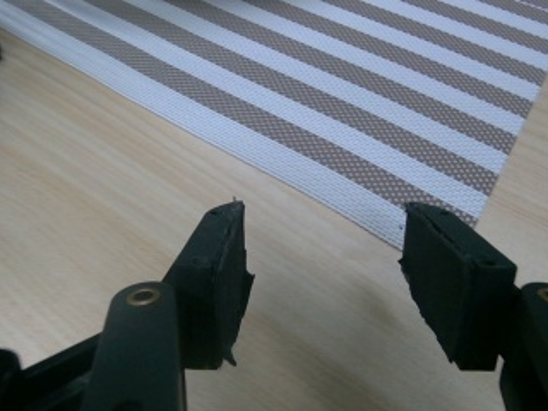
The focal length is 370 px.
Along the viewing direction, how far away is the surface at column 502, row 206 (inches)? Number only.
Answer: 5.2
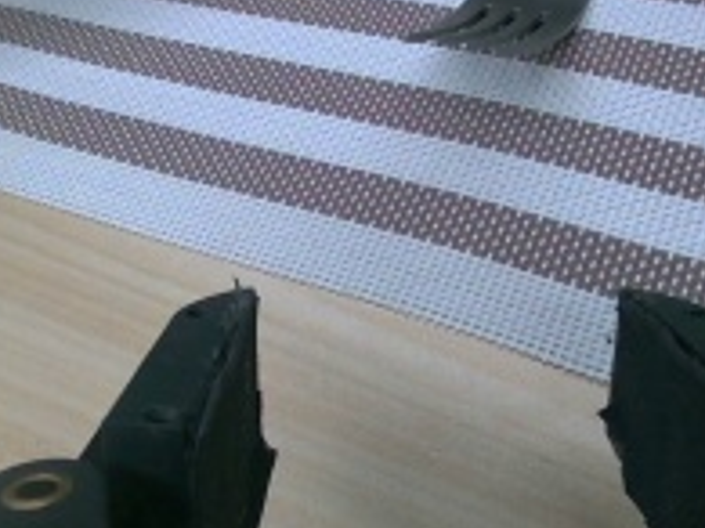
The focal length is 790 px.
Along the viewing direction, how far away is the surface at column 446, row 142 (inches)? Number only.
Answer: 6.0
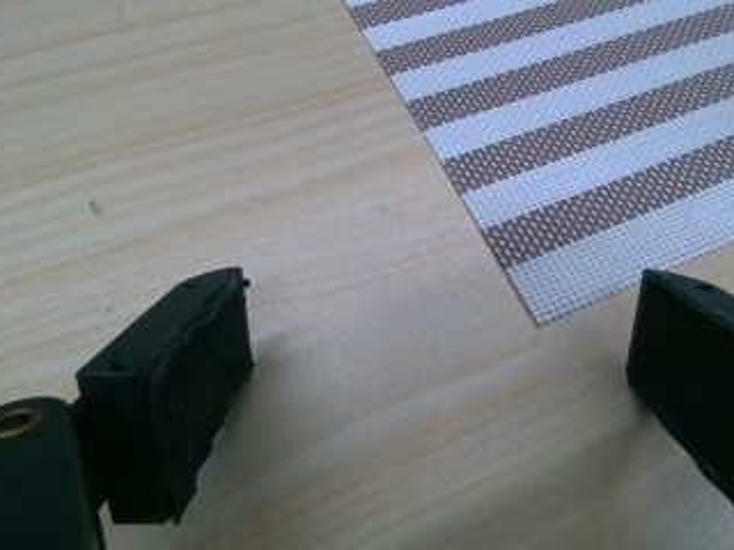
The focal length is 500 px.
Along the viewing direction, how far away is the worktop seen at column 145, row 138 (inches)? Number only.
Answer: 5.3
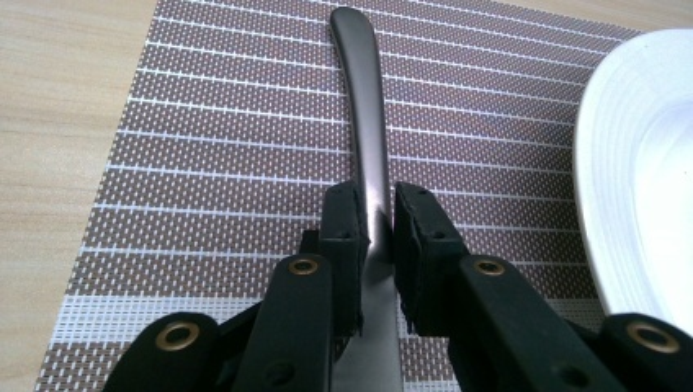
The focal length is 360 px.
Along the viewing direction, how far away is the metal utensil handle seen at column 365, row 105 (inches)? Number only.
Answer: 4.8
